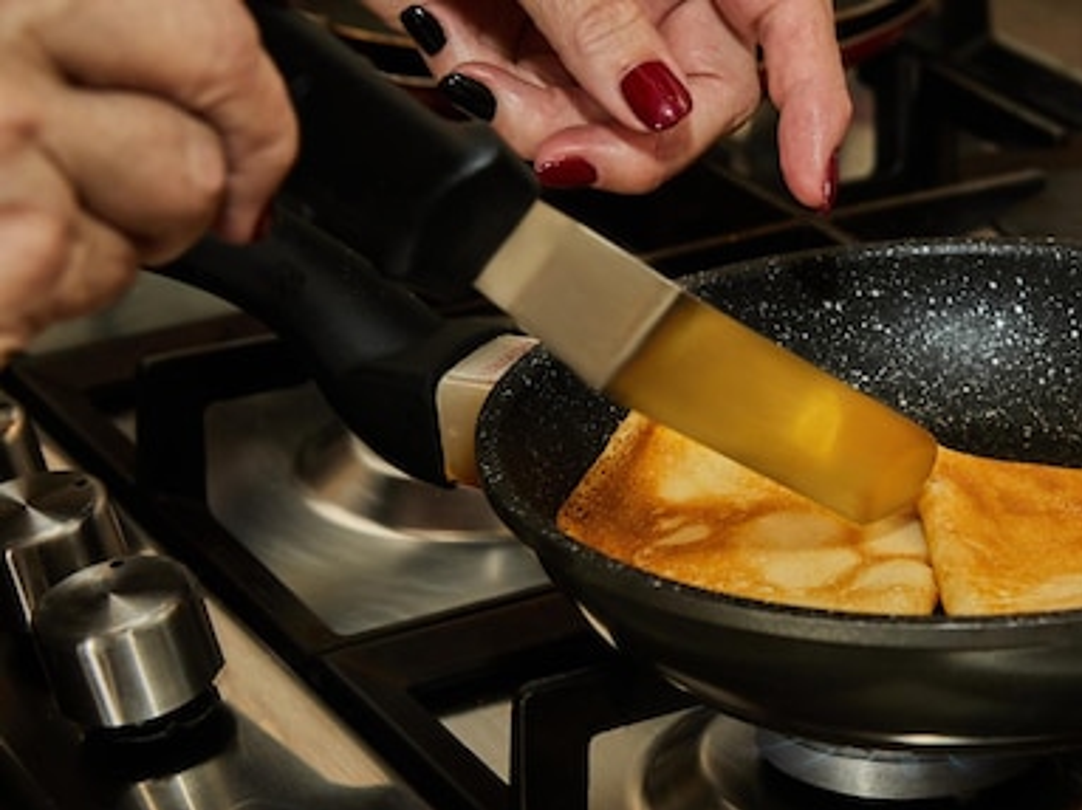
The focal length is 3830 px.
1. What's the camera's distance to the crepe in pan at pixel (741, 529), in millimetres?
819
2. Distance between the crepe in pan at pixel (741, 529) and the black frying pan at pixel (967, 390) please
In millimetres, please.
98
